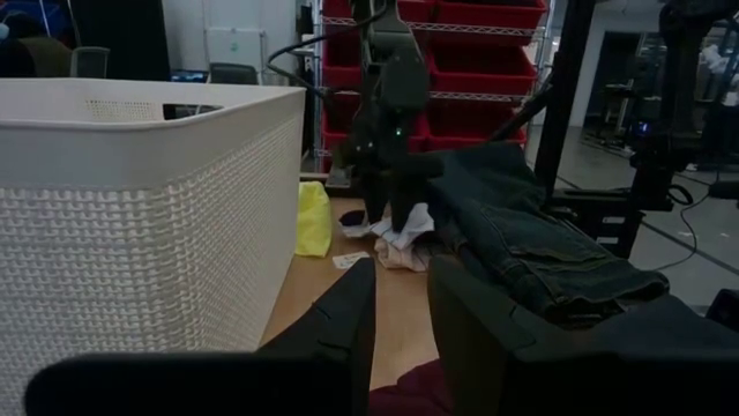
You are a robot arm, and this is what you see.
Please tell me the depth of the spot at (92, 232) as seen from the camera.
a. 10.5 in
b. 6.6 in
b
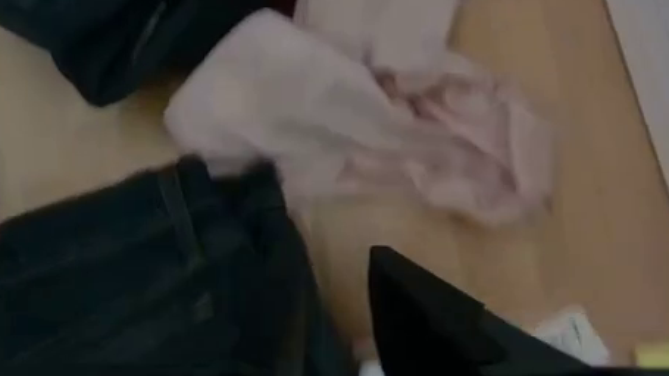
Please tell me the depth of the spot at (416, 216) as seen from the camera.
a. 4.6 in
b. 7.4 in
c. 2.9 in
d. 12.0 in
d
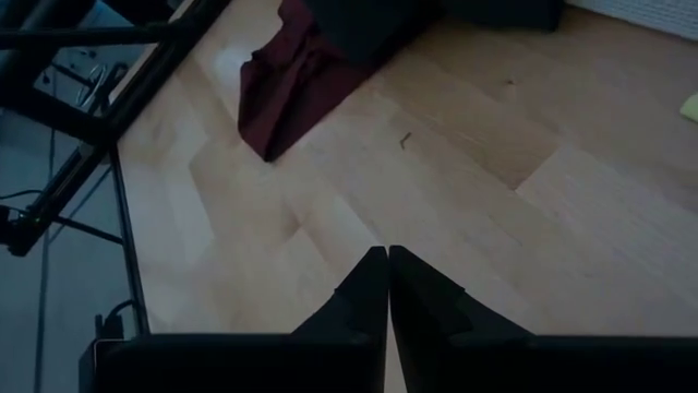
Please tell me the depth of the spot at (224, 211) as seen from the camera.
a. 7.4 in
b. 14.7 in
b
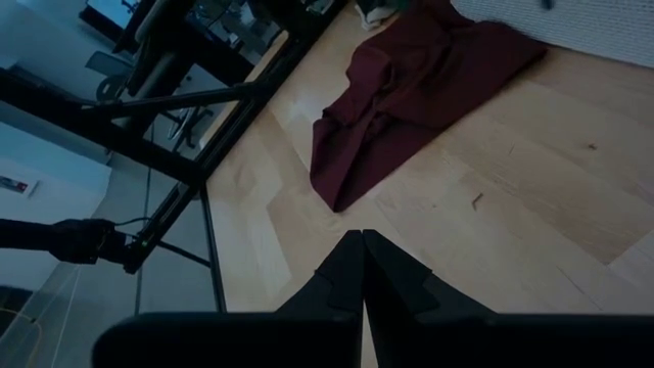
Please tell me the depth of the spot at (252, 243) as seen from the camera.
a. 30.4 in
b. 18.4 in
b
